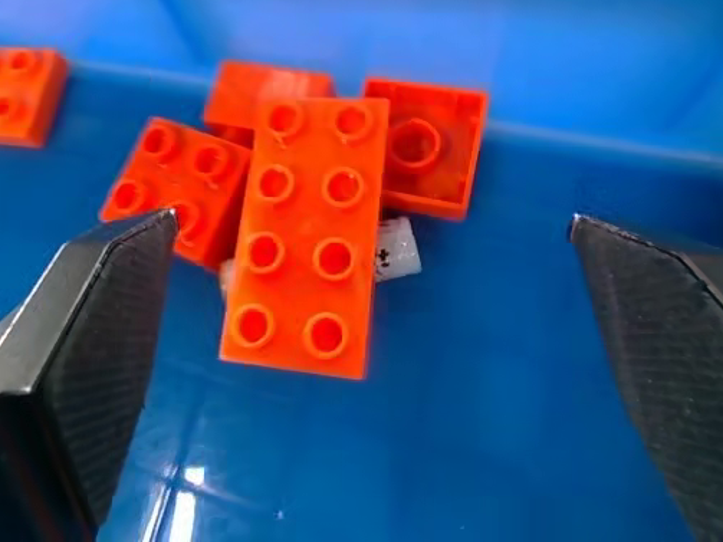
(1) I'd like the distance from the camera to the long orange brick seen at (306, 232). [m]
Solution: approximately 0.12m
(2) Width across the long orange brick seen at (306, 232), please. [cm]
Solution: approximately 3cm
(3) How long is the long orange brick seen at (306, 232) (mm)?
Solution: approximately 59mm
